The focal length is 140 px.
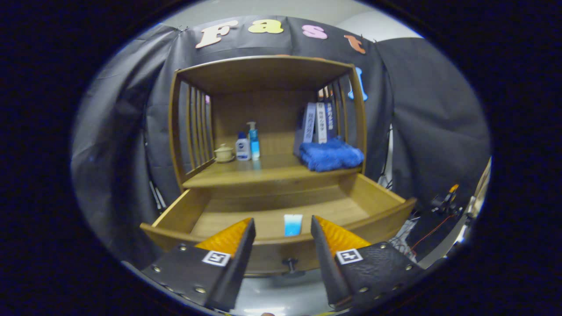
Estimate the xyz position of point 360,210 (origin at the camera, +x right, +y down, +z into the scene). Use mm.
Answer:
(227, 163, 369)

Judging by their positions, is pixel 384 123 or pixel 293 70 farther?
pixel 384 123

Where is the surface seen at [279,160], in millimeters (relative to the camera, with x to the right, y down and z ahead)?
(-23, -15, 578)

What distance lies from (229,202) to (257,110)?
1.610 feet

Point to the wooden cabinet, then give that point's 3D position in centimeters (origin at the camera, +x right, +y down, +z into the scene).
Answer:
[268, 131], at (-8.3, -17.8, 68.2)

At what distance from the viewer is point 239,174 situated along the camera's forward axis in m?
0.412

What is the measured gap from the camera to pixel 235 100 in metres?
0.610

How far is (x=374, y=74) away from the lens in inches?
27.54

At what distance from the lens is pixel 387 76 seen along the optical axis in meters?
0.728

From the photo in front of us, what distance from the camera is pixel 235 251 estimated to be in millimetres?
78

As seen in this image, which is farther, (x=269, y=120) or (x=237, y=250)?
(x=269, y=120)

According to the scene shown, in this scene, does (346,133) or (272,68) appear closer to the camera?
(272,68)

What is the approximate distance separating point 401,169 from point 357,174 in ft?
2.809

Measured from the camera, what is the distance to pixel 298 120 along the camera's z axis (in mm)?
652

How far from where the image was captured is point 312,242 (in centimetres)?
17.5

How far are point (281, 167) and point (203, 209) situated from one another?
31.1 cm

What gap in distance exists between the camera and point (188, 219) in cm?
29.7

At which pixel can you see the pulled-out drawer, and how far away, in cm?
(281, 245), 17.0 cm

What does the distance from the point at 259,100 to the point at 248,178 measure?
48.0 cm
